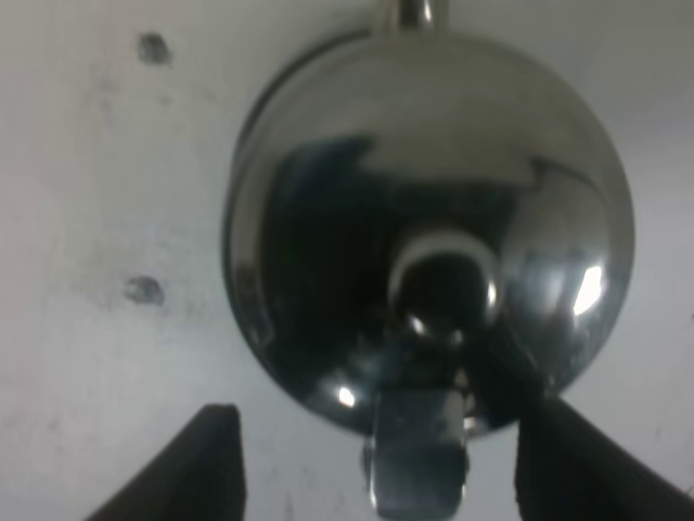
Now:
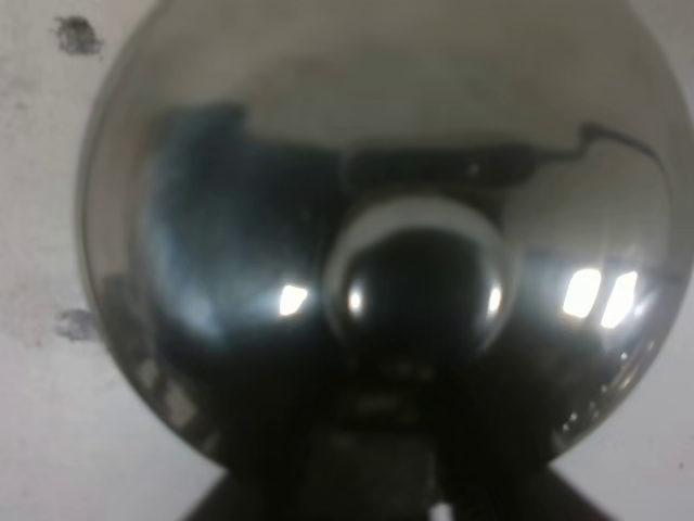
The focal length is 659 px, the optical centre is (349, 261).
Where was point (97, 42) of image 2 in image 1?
[168, 54]
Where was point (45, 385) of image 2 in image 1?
[112, 342]
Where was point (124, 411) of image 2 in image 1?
[177, 367]
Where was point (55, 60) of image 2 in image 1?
[136, 68]
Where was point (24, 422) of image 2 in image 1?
[93, 375]
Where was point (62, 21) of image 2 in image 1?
[141, 36]
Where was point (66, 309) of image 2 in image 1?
[134, 277]
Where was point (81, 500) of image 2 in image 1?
[137, 447]
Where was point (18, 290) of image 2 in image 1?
[95, 259]
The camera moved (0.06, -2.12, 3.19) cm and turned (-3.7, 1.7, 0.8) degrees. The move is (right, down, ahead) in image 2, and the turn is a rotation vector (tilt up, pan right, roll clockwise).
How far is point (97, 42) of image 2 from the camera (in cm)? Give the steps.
Same point in image 1: (168, 54)
Lens distortion: small
With the camera's turn undone = (168, 54) rotated by (3.7, -1.7, -0.8) degrees = (139, 7)
Parallax in x = 139 - 97 = 42 px
Pixels from centre = 139 - 349 = -210 px
Depth = (focal length · move right - pixels from centre · move ahead) / parallax = (659 · 0.06 - (-210) · 3.19) / 42 = (39.54 - (-669.9)) / 42 = 709.44 / 42 = 16.9 cm
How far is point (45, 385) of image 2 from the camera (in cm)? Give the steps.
Same point in image 1: (112, 342)
Lens distortion: small
With the camera's turn undone = (112, 342) rotated by (3.7, -1.7, -0.8) degrees = (92, 303)
Parallax in y = 303 - 385 = -82 px
Pixels from centre = 303 - 261 = 42 px
Depth = (focal length · move down - pixels from centre · move ahead) / parallax = (659 · (-2.12) - 42 · 3.19) / (-82) = (-1397.08 - 133.98) / (-82) = -1531.06 / (-82) = 18.7 cm
